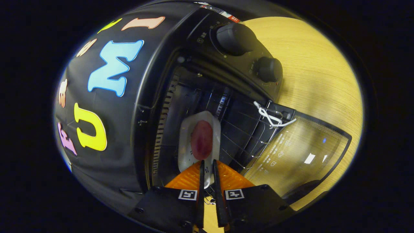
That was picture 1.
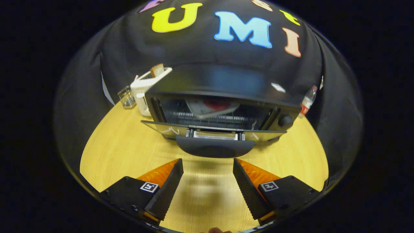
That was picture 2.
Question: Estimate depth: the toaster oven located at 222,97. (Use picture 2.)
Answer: 0.17 m

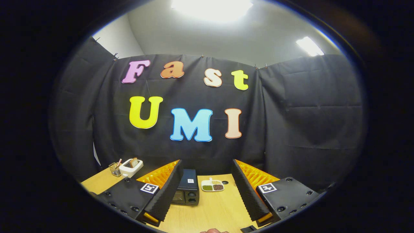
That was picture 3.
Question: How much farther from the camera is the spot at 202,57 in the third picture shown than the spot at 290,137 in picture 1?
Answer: 0.87 m

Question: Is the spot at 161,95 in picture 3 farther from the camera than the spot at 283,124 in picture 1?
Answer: yes

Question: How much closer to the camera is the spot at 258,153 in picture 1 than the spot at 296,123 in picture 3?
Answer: 0.53 m

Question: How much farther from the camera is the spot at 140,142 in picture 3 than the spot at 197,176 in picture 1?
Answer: 0.65 m

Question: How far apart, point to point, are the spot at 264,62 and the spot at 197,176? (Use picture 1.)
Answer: 0.16 m

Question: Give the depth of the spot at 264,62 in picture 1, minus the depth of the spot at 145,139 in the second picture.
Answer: -0.19 m

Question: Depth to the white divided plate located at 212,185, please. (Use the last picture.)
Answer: 0.59 m

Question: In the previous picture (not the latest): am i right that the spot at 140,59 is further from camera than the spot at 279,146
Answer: yes

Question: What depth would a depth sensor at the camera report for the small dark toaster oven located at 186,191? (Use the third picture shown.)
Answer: 0.37 m

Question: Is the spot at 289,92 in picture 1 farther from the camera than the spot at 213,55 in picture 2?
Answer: no

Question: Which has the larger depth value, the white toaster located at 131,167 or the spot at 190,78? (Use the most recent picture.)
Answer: the spot at 190,78

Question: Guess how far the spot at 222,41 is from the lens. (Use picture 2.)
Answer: 0.44 m

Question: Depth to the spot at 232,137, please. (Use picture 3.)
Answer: 0.96 m

